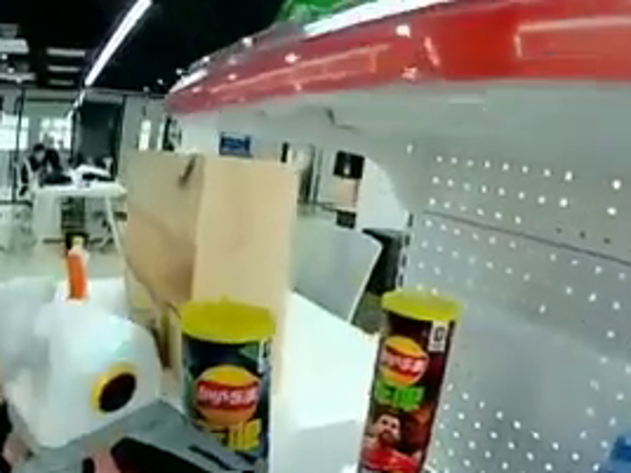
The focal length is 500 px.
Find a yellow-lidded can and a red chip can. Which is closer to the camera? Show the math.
Yellow-lidded can: pixel (227, 401), depth ≈ 30.5 cm
Red chip can: pixel (401, 396), depth ≈ 43.1 cm
Depths: 30.5 < 43.1
Closer to the camera: yellow-lidded can
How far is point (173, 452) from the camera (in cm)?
23.2
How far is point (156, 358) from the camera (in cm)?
21.9
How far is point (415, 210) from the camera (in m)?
0.586
